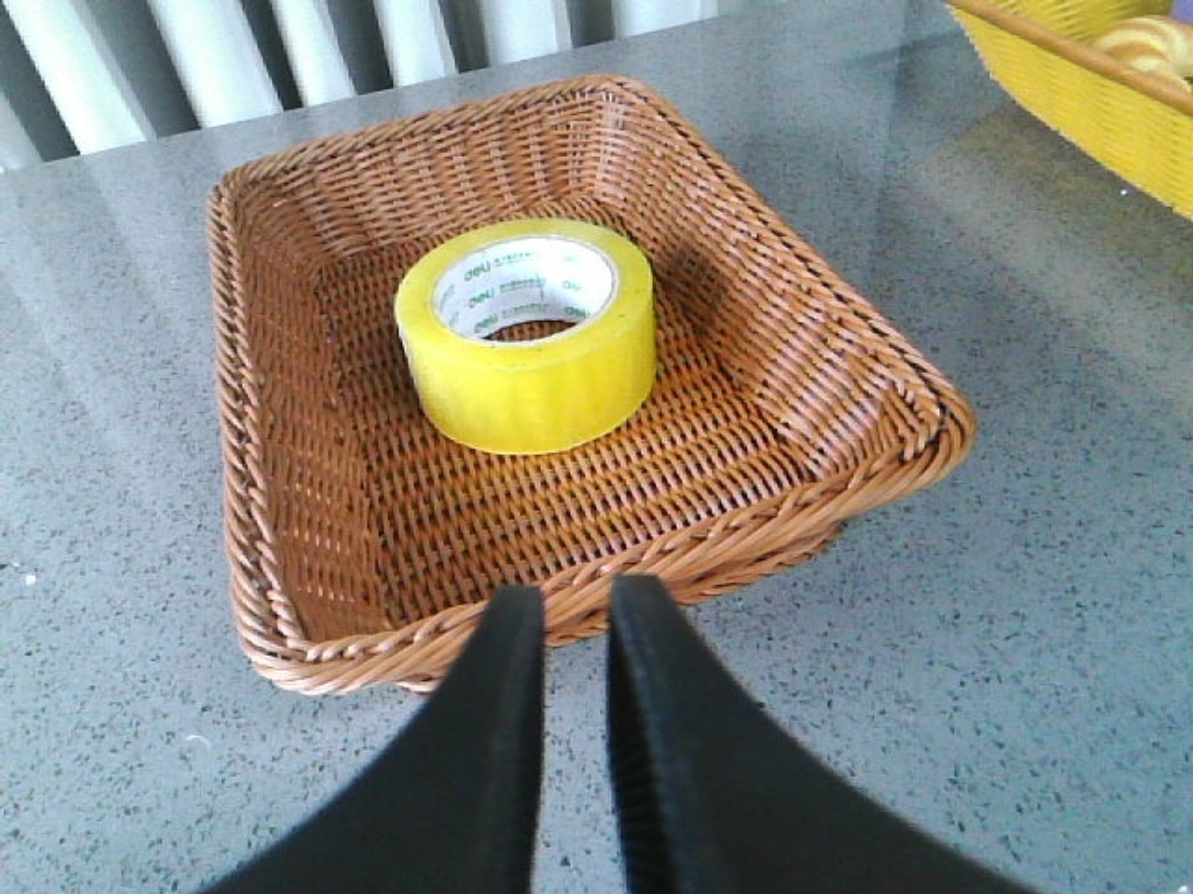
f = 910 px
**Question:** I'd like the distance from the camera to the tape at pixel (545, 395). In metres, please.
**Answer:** 0.362

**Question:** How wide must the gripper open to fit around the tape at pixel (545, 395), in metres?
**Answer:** 0.103

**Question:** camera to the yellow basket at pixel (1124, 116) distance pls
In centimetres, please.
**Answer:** 46.4

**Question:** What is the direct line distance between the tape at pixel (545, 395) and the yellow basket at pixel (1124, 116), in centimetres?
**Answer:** 33.5

